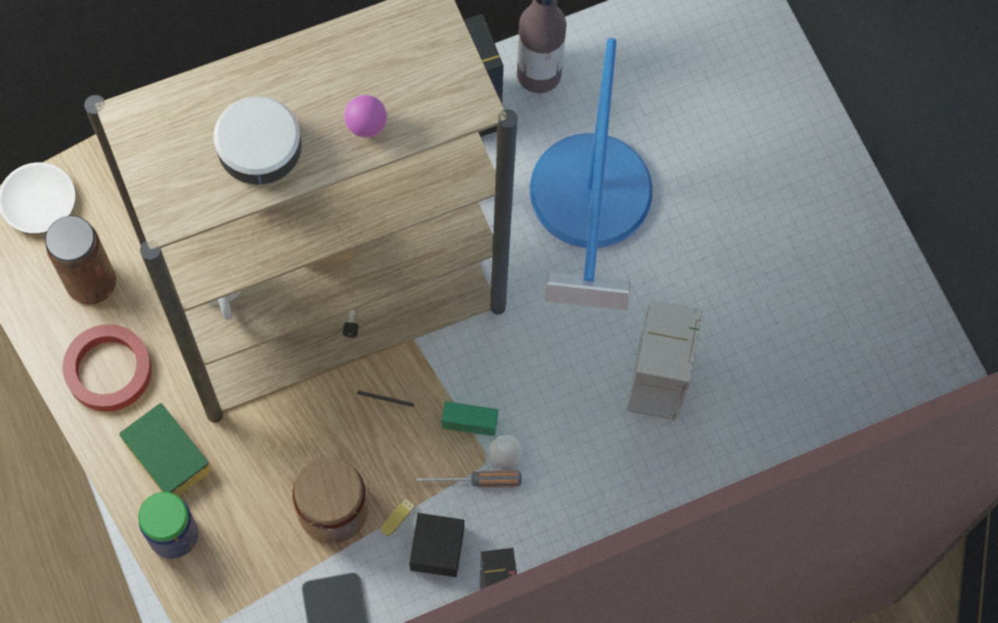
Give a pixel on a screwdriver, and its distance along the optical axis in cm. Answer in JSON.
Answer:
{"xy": [488, 479], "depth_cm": 248.7}

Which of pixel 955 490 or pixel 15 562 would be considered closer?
pixel 955 490

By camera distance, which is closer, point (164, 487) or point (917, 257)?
point (164, 487)

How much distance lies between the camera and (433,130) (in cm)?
204.8

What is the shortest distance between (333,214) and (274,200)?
200 mm

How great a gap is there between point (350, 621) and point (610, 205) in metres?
0.628

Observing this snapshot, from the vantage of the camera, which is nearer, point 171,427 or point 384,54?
point 384,54

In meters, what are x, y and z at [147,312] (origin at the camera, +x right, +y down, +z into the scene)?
(-0.445, 0.001, 2.572)

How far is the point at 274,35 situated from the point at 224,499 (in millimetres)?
847

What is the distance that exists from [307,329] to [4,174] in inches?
30.18

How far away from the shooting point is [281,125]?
2.009 meters

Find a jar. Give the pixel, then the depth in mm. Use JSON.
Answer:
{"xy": [80, 259], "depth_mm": 2437}

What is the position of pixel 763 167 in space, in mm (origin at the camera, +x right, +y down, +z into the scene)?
(347, -189, 2657)

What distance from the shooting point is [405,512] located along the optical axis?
8.144 feet

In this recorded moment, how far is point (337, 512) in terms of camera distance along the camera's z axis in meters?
2.388

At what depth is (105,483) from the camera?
8.189 feet

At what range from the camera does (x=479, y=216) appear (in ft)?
7.932

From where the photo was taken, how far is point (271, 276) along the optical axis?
219.0 centimetres

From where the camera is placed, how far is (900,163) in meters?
2.570
